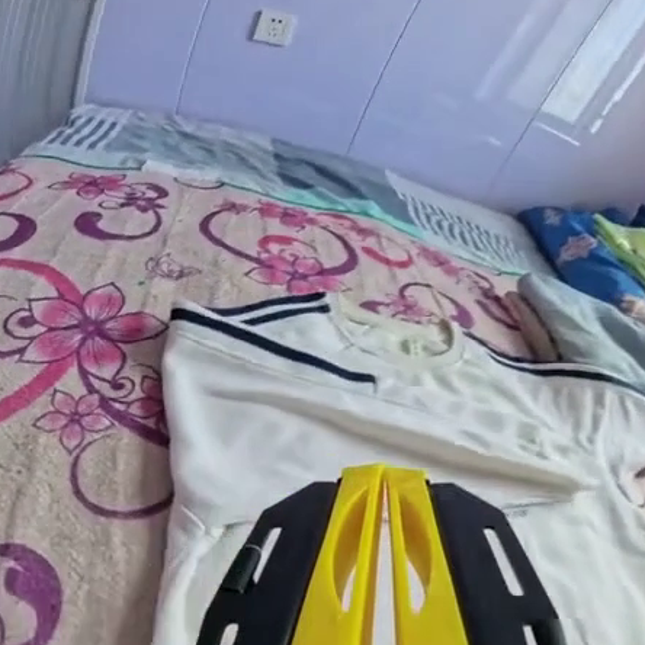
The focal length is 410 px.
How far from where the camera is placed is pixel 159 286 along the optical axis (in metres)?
0.575

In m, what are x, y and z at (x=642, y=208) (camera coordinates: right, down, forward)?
(1.572, -0.734, 1.727)

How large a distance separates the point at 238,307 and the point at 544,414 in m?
0.510

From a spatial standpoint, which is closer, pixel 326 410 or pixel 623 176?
pixel 326 410

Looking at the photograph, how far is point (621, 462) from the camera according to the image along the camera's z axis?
0.563 metres

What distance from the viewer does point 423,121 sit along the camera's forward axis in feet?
5.258

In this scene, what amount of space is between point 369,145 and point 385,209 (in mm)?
586

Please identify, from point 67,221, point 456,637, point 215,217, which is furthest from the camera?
point 215,217

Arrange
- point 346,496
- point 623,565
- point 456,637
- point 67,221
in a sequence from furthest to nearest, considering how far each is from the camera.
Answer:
point 67,221
point 623,565
point 346,496
point 456,637

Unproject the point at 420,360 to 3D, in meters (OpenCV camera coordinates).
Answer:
(0.146, 0.054, 0.603)

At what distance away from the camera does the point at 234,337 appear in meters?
0.471

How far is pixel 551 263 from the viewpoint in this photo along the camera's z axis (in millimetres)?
1530

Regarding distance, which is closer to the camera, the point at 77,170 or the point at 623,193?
the point at 77,170

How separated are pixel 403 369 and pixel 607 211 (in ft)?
6.173

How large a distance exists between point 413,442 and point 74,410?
1.217 feet

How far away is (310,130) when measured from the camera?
5.134ft

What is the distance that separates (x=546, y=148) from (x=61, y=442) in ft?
6.716

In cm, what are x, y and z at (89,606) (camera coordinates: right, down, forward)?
(-18.6, 18.8, 22.7)

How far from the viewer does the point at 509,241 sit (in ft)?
5.081

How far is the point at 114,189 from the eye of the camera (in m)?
0.792

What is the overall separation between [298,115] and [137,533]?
61.75 inches

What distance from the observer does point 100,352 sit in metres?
0.450

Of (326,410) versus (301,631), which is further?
(326,410)
